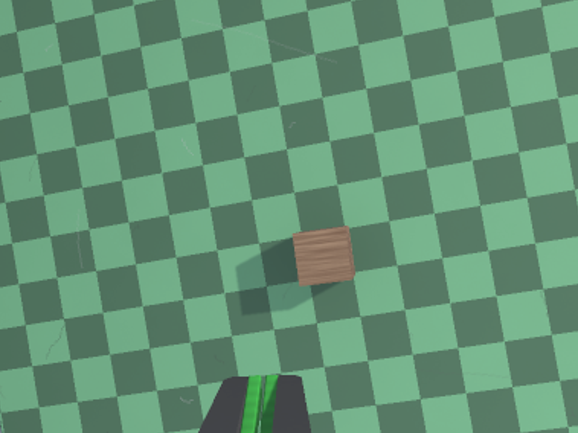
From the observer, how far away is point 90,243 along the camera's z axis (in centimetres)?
28.9

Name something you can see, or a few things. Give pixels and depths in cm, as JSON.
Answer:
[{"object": "block", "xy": [324, 255], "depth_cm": 25.0}]

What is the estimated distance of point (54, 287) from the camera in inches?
11.50

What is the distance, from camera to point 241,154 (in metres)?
0.277

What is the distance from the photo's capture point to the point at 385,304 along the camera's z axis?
0.267 meters

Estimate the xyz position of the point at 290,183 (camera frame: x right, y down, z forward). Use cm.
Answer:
(0.1, -1.4, 27.3)

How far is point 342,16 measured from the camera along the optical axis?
26.9cm

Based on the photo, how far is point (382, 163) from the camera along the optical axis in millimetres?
267

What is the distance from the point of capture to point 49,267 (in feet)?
0.959

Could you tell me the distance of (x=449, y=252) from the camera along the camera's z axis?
0.262 meters
